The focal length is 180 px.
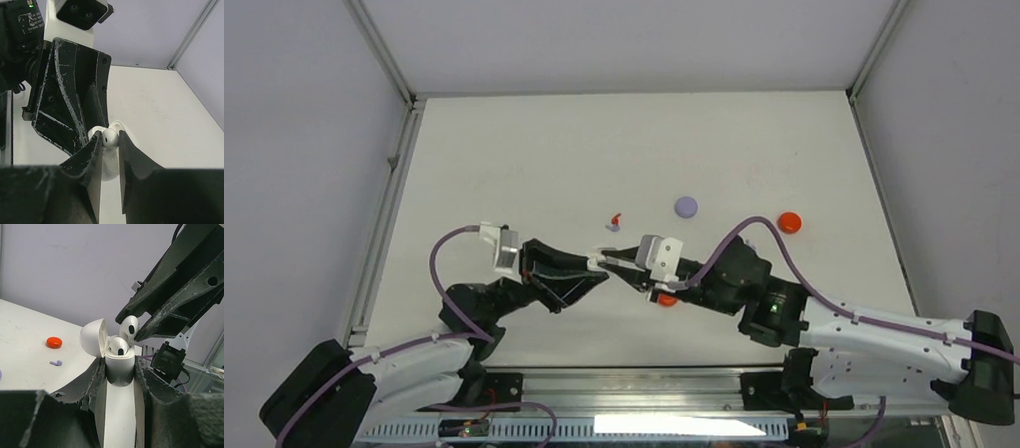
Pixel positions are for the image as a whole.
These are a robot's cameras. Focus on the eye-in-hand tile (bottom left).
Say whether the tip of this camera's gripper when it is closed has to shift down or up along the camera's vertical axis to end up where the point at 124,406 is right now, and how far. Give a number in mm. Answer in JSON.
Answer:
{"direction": "down", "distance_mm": 156}

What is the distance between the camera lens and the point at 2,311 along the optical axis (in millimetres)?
733

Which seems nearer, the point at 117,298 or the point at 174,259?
the point at 174,259

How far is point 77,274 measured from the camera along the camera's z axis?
0.78 m

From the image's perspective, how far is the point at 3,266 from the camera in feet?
2.71

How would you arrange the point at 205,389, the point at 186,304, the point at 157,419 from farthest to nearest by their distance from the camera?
the point at 205,389
the point at 186,304
the point at 157,419

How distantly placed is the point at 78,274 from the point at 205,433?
81.4cm

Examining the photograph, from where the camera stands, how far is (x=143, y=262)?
71.6cm

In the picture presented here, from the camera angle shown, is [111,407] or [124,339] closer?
[124,339]

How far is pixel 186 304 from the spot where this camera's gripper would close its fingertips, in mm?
83

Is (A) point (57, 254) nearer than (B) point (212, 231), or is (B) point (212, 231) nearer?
(B) point (212, 231)

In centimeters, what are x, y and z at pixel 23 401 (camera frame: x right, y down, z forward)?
(-1.6, 1.2, 3.4)

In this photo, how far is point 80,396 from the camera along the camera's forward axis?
7.1 cm

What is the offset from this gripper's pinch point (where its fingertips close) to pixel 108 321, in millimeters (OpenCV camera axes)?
(-20, -85, 675)

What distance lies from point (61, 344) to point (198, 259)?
1.710ft

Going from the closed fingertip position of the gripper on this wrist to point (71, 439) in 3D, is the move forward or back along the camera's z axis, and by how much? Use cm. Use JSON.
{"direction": "back", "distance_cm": 9.3}

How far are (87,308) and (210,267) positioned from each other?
2.311 feet

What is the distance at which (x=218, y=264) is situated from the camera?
0.15 meters

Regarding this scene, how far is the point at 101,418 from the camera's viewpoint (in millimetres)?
105

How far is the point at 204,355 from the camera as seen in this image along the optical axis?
802mm

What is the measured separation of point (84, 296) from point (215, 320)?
22.25 inches

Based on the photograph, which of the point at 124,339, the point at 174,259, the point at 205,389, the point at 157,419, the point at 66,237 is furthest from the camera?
the point at 205,389

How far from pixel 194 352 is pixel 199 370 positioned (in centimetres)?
8.3

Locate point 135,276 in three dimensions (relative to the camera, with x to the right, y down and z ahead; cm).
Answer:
(9.6, -24.1, 74.0)

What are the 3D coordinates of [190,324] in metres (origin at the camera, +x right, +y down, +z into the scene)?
(0.085, -0.013, 0.194)

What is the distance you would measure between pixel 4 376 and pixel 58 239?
0.58m

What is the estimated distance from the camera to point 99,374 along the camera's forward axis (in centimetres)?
10.2
